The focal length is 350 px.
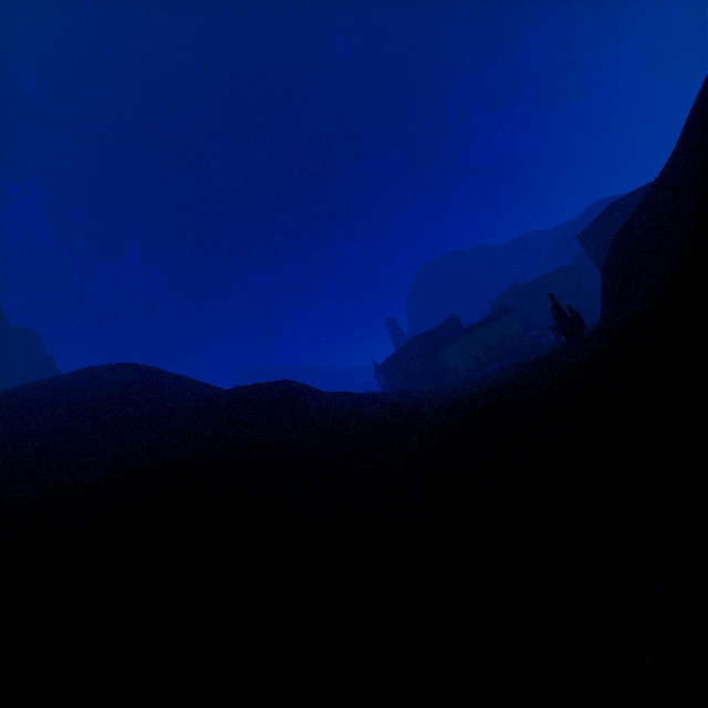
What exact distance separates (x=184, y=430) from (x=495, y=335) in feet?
152

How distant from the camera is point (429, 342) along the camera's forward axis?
214ft

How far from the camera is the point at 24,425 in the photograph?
2702 centimetres

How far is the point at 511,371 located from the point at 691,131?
2224cm

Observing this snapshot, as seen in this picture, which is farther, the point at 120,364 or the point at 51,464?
the point at 120,364

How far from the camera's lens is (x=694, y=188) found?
48.9 ft

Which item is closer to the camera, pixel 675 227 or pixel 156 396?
pixel 675 227

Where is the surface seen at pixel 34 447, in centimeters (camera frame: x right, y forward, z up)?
(-2034, 2256, -596)

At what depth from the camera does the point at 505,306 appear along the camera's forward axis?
194 ft

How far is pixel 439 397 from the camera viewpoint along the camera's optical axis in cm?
4169

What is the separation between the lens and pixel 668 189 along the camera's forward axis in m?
17.9

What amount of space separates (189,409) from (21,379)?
7020 cm

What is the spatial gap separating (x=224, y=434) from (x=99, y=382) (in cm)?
2314

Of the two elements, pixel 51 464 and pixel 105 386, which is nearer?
pixel 51 464

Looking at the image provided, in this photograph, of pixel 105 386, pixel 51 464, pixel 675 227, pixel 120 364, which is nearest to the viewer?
pixel 675 227

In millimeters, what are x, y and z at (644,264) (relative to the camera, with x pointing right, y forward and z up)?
(15266, 18609, 4681)

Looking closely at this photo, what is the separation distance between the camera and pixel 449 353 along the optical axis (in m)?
60.2

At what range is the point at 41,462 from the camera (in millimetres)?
20641

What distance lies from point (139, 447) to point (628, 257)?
32791mm

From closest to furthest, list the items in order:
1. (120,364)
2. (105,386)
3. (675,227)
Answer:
(675,227)
(105,386)
(120,364)

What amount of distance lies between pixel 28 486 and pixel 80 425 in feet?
31.9

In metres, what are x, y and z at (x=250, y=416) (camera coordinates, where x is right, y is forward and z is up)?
(-7.82, 26.75, -4.72)

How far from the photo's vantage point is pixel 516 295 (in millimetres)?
70875
